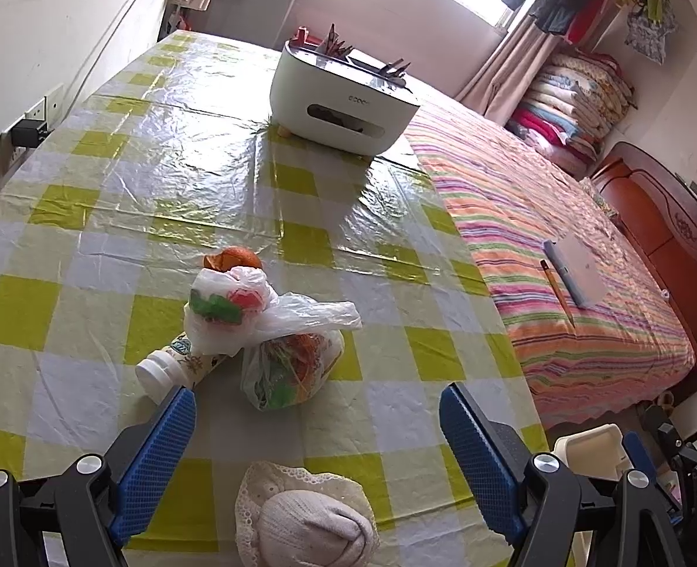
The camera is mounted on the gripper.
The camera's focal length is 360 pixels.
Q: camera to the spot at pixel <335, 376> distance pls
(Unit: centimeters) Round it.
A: Approximately 26 cm.
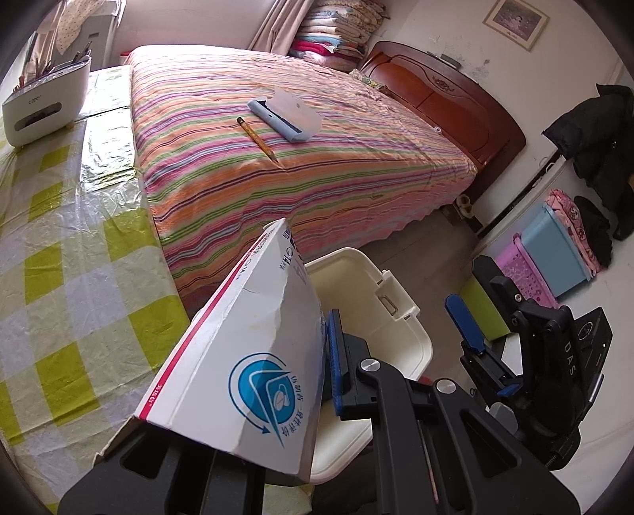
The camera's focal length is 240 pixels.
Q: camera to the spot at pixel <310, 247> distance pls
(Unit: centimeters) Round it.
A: Approximately 58 cm.
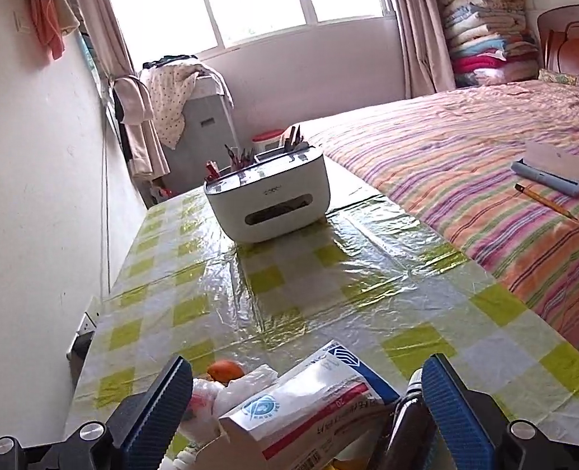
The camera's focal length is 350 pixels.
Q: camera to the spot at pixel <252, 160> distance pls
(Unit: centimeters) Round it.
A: Approximately 63 cm.
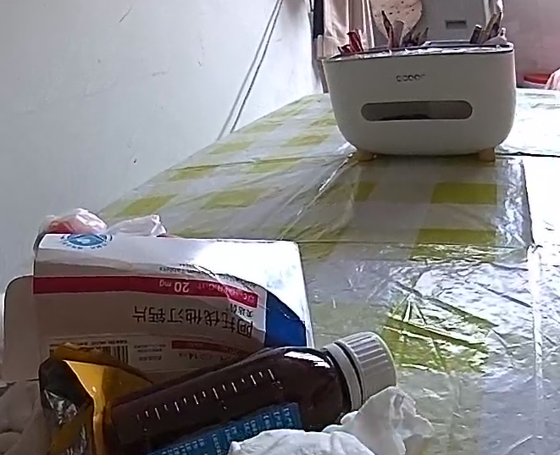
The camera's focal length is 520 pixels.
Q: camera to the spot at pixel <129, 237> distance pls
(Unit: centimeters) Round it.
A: Approximately 24 cm.
